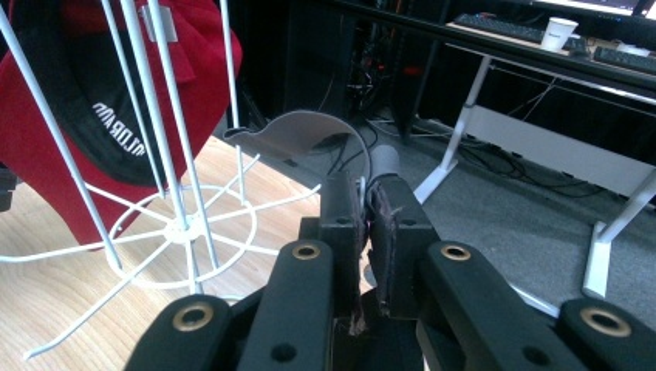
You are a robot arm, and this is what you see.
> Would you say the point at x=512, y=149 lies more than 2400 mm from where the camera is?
No
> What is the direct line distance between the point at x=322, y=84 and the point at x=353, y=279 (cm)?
166.8
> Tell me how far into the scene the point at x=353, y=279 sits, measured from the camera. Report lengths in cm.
8.2
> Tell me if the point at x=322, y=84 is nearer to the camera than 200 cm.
Yes
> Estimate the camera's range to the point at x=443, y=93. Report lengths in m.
2.038
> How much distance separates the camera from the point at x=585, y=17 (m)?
1.238
